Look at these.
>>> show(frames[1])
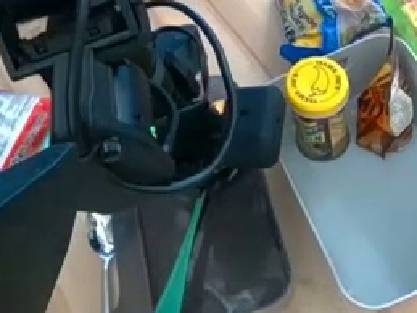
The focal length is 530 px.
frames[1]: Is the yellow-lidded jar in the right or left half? Right.
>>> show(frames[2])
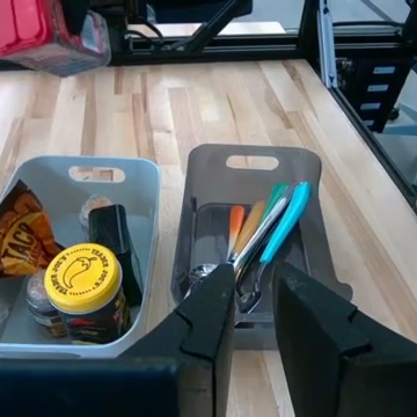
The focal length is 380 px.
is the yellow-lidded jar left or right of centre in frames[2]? Left.
